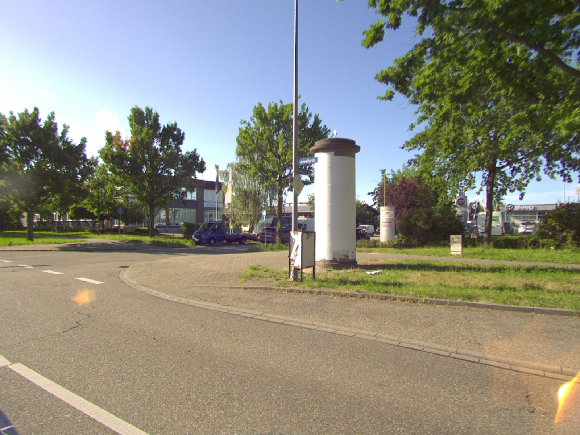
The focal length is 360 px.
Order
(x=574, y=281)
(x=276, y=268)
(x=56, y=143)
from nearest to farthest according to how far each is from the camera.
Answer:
(x=574, y=281), (x=276, y=268), (x=56, y=143)

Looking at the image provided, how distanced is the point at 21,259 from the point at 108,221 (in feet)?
97.8

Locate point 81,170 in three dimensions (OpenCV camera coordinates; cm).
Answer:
(-1874, -410, 3120)

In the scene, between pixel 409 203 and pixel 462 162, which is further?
pixel 409 203

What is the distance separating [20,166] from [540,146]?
33.7 meters

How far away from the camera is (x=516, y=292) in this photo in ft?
25.2

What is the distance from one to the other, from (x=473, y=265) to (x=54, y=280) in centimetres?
1310

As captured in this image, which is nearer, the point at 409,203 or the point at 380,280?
the point at 380,280

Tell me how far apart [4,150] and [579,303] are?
109 feet

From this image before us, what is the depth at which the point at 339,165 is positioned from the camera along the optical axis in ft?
38.0

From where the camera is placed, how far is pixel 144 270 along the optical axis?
1286 centimetres

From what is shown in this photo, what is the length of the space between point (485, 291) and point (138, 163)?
29.4m

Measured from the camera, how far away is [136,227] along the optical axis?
174 feet

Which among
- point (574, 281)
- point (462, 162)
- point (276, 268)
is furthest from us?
point (462, 162)

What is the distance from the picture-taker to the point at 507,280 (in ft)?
28.2

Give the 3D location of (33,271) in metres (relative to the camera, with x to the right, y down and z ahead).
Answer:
(-9.50, 1.94, 12.78)

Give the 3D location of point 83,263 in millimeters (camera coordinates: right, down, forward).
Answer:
(-9333, 2018, 15763)

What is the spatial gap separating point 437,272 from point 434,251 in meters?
7.97

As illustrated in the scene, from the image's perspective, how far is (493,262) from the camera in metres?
14.0

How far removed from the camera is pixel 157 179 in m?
31.6

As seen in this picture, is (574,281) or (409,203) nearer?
(574,281)

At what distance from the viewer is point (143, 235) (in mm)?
40287

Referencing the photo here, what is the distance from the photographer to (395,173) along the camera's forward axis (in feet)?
169
